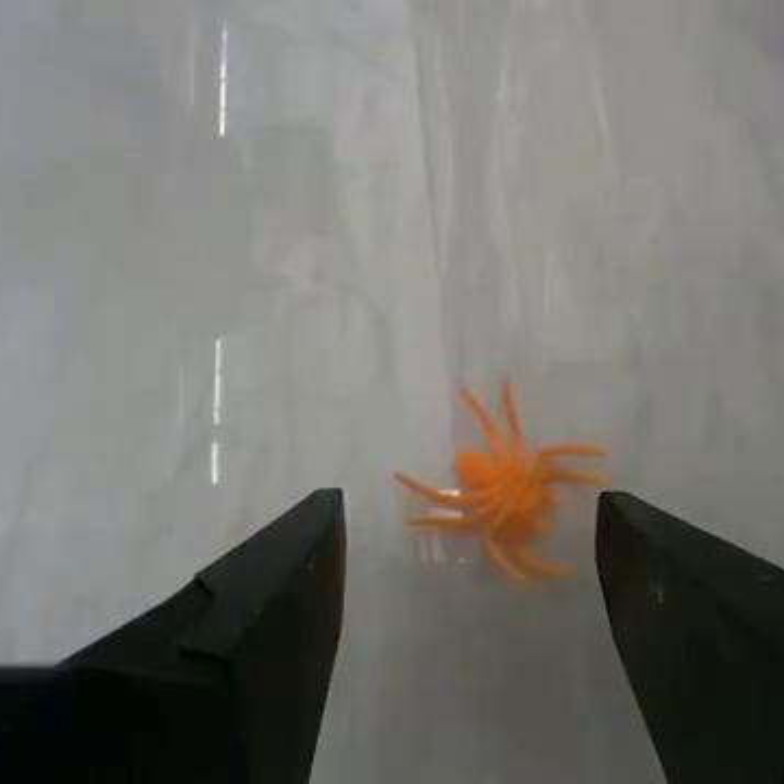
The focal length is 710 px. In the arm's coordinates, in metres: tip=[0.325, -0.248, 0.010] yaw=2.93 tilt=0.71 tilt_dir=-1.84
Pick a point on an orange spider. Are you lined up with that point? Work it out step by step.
Orange spider: at (495, 484)
Spot straight below the gripper: (466, 533)
Gap right in the image ≈ 0.005 m
Gap up in the image ≈ 0.008 m
Image right, in the arm's axes = (cos(yaw), sin(yaw)) = (cos(2.93), sin(2.93)) = (-0.978, 0.210)
Image up, in the arm's axes = (-sin(yaw), cos(yaw)) = (-0.210, -0.978)
Move = gap right × image right + gap up × image up = 0.005 × (-0.978, 0.210) + 0.008 × (-0.210, -0.978) = (-0.007, -0.007) m
Goal = tip + move = (0.325, -0.248) + (-0.007, -0.007) = (0.318, -0.255) m
Distance to move = √((-0.007)² + (-0.007)²) = 0.010 m
Lined up (within 0.02 m)? 0.010 < 0.02, so yes
